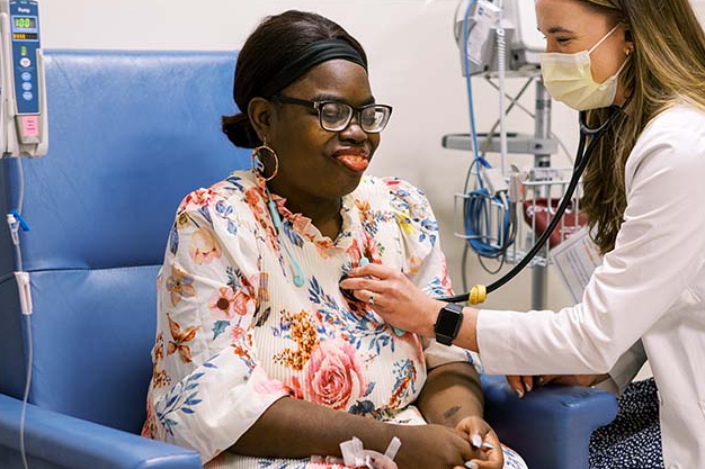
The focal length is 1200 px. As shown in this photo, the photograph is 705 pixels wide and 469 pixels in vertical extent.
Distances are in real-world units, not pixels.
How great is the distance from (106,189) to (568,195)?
786 mm

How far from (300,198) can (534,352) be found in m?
0.44

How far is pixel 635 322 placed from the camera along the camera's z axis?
5.80 feet

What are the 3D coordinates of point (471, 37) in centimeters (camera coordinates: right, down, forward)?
(24, -40, 244)

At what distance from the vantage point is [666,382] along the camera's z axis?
182 cm

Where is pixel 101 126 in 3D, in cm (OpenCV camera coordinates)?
(-43, -19, 209)

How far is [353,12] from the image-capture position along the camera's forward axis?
256 centimetres

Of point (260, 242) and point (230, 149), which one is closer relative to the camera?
point (260, 242)

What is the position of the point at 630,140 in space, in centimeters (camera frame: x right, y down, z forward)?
(44, -15, 187)

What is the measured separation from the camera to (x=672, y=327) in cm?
184

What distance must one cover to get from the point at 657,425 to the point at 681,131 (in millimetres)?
570

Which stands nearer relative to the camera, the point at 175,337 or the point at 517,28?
the point at 175,337

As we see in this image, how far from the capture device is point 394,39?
262 cm

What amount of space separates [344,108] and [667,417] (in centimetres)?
69

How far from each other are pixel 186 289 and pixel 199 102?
533 mm

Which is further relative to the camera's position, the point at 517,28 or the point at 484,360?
the point at 517,28

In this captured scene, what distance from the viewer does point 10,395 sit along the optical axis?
2079 millimetres

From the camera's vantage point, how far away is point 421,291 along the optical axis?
1943mm

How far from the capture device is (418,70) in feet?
8.71

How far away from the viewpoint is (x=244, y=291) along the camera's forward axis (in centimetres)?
179

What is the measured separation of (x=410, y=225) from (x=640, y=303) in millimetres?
464
